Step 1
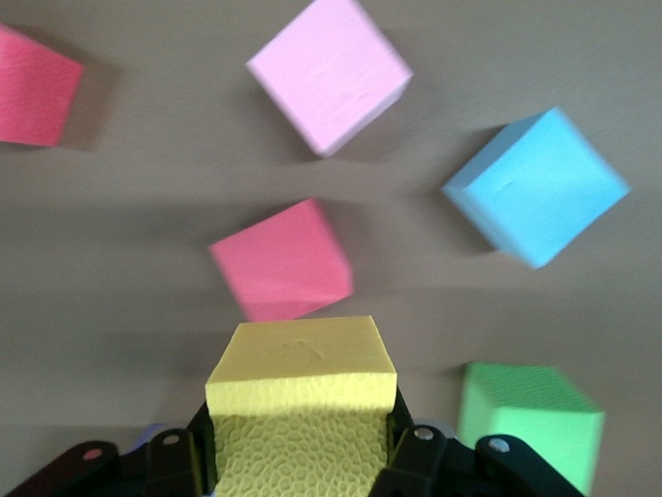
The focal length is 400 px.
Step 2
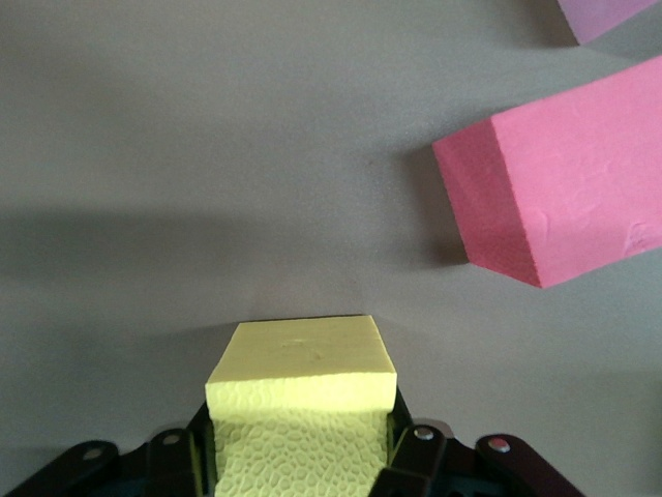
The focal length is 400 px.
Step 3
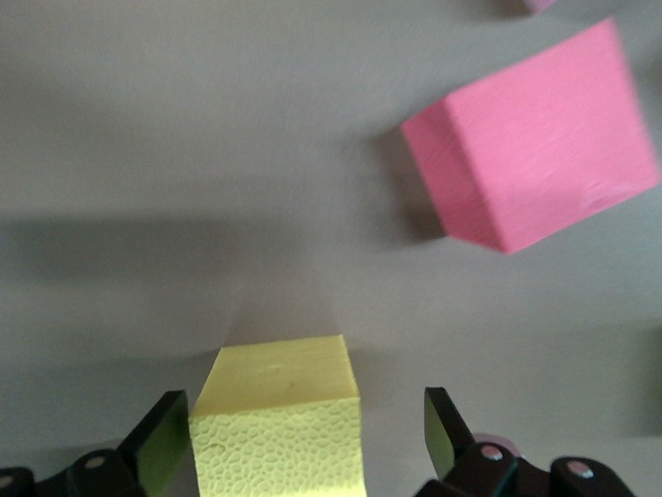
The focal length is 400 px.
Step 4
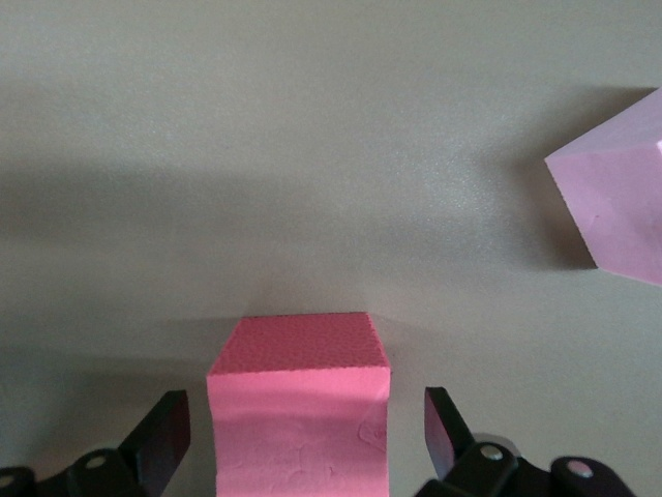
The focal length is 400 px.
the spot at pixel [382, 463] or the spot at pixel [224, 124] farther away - the spot at pixel [224, 124]
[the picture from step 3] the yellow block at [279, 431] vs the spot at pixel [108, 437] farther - the spot at pixel [108, 437]
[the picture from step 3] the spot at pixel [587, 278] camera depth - 8 inches
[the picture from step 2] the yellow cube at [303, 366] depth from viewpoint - 5 inches
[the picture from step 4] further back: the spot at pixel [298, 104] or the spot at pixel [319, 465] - the spot at pixel [298, 104]
